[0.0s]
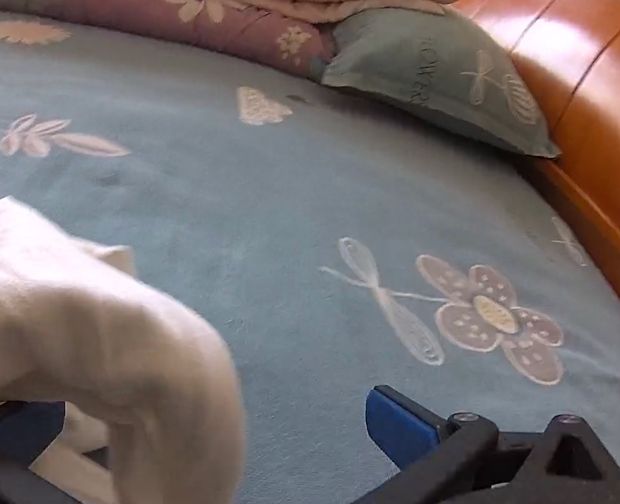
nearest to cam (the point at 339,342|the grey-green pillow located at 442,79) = the point at 339,342
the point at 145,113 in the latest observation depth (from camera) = 43.9 centimetres
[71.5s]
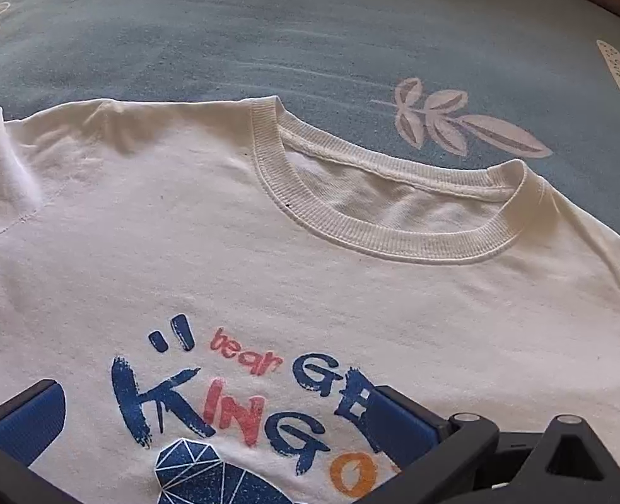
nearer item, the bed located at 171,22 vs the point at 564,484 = the point at 564,484
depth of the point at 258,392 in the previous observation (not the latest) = 22.7 centimetres
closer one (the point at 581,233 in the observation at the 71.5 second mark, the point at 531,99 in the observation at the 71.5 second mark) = the point at 581,233 in the observation at the 71.5 second mark
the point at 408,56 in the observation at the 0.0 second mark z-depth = 69.4 centimetres
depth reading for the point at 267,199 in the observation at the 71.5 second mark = 24.2 centimetres
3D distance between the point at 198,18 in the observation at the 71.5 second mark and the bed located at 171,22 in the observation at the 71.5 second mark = 2.5 centimetres
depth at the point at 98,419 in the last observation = 16.3 centimetres
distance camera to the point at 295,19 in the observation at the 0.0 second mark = 78.2 centimetres
